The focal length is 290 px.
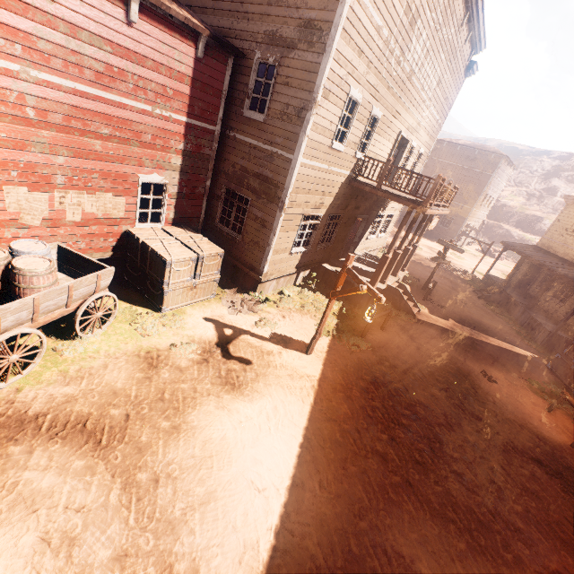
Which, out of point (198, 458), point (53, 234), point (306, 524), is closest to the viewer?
point (306, 524)

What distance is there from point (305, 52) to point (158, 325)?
8.32 m

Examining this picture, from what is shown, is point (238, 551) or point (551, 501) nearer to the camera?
point (238, 551)

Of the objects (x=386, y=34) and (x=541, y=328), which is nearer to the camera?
(x=386, y=34)

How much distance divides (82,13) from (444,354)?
14.4 meters

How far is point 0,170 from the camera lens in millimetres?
5867

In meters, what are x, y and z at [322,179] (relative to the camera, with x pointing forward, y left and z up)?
(10.05, -1.24, 3.75)

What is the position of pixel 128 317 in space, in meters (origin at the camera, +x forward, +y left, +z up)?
(7.75, 4.28, -0.81)

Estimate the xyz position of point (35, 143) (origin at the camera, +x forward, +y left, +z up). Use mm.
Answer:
(6070, 5321, 3026)

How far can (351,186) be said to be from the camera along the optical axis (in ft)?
39.5

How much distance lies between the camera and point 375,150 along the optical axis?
12125 millimetres

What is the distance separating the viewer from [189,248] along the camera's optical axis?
28.4 feet

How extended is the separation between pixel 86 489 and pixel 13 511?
82 cm

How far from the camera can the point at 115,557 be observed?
383 centimetres

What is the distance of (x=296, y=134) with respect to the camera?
27.2ft

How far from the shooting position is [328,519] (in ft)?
16.4

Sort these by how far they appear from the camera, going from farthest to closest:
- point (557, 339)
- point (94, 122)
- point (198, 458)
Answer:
point (557, 339), point (94, 122), point (198, 458)

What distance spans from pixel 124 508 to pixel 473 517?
6.63 metres

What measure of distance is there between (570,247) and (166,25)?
81.9 ft

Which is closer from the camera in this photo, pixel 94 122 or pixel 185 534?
pixel 185 534

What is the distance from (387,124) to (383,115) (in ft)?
2.26

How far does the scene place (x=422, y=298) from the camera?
1661 centimetres

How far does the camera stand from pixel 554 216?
49.2 meters
